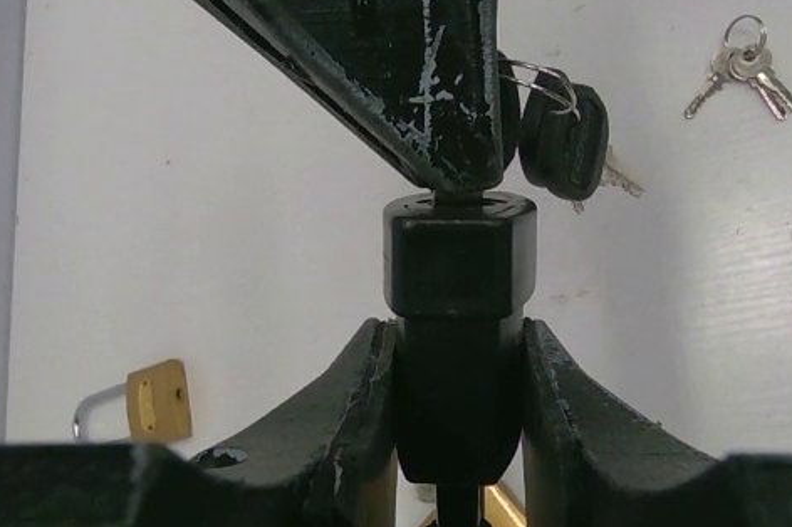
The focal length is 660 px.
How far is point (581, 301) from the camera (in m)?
0.366
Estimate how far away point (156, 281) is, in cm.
50.8
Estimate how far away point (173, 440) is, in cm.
46.8
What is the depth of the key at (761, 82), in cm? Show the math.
Real size ≈ 4.4 cm
Edges: (743, 50), (783, 120)
Size in pixels = √((783 - 743)² + (120 - 50)²) = 81 px
Depth = focal length × real size / size in pixels = 660 × 4.4 / 81 = 35.9 cm
